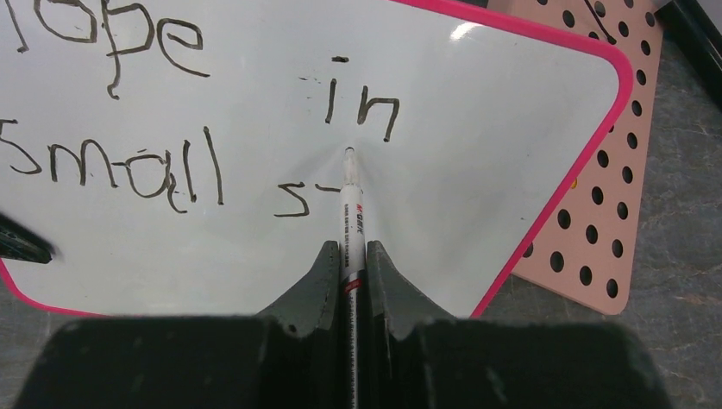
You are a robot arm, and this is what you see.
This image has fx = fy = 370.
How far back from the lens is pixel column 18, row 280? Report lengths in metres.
0.273 m

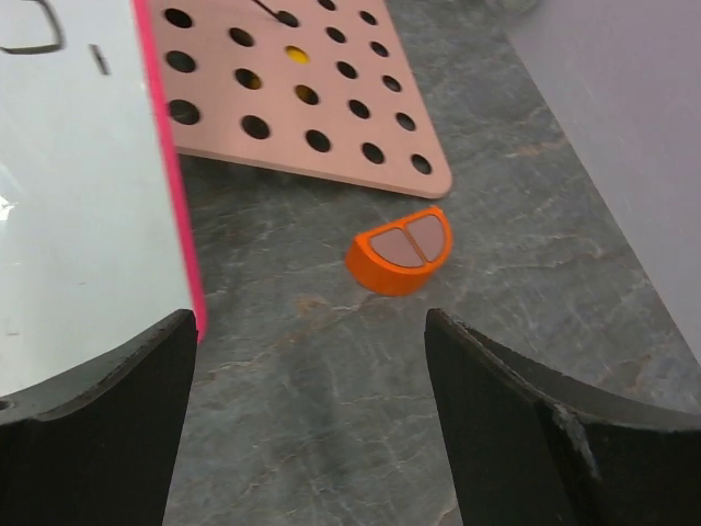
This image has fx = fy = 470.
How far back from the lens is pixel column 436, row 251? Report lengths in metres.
0.291 m

